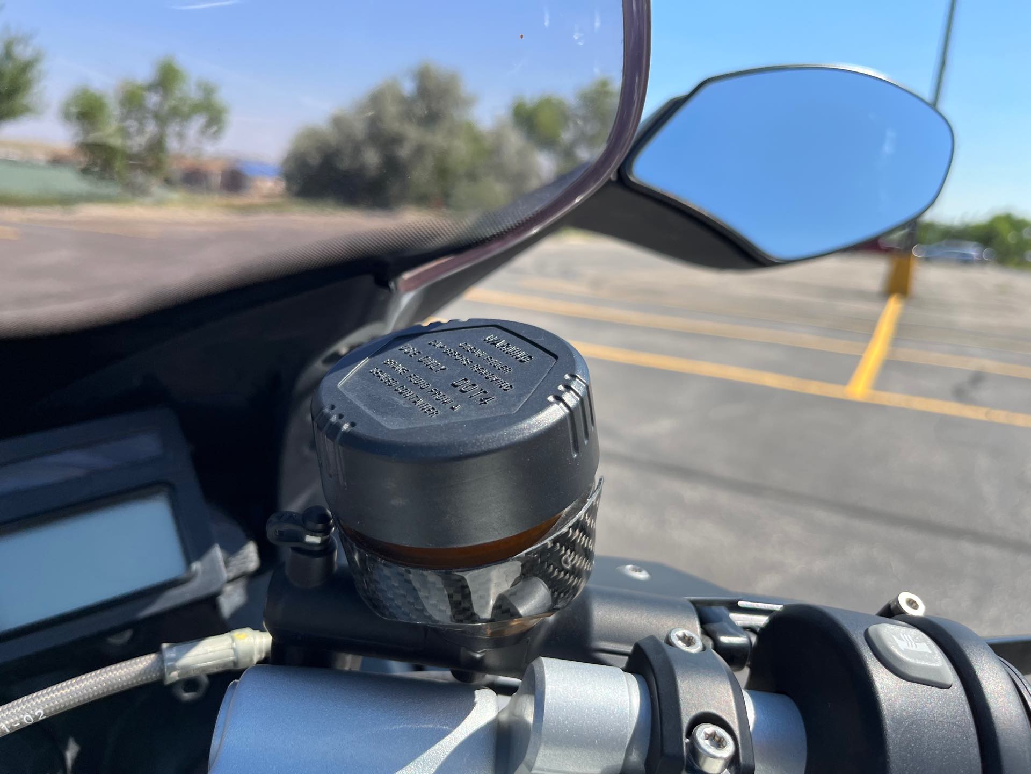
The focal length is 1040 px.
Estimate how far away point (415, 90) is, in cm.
30.9
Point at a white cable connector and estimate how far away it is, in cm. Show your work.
Pixel: (215, 653)
Edge pixels: (164, 665), (271, 641)
Size in pixels = √((271 - 164)² + (665 - 641)²) = 110 px
True size ≈ 2.9 cm
Distance from the camera = focal length × true size / size in pixels = 1040 × 2.9 / 110 = 27.4 cm
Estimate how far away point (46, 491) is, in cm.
28.2
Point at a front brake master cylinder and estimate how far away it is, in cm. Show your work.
Pixel: (463, 472)
Edge pixels: (432, 323), (497, 632)
Size in pixels = √((497 - 432)² + (632 - 323)²) = 316 px
True size ≈ 7.3 cm
Distance from the camera = focal length × true size / size in pixels = 1040 × 7.3 / 316 = 24.0 cm
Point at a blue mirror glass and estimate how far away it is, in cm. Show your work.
Pixel: (800, 157)
Edge pixels: (633, 157), (949, 157)
Size in pixels = 949 - 633 = 316 px
True size ≈ 12.1 cm
Distance from the camera = focal length × true size / size in pixels = 1040 × 12.1 / 316 = 39.8 cm
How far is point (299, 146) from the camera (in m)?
0.297
